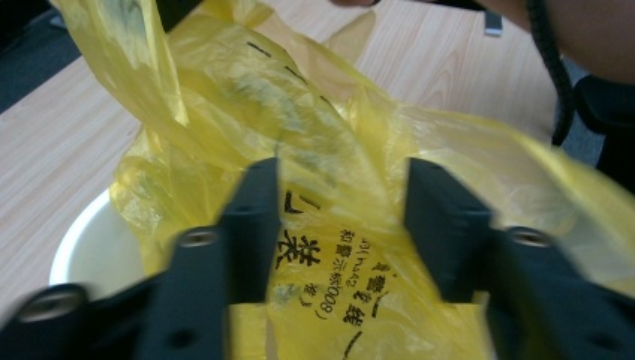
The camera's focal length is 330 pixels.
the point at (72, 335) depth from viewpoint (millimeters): 52
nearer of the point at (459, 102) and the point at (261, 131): point at (261, 131)
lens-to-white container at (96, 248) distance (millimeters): 126
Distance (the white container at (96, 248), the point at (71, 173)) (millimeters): 277
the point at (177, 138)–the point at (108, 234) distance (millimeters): 47
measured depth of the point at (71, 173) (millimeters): 339
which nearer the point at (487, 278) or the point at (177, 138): point at (487, 278)
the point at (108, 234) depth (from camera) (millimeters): 123
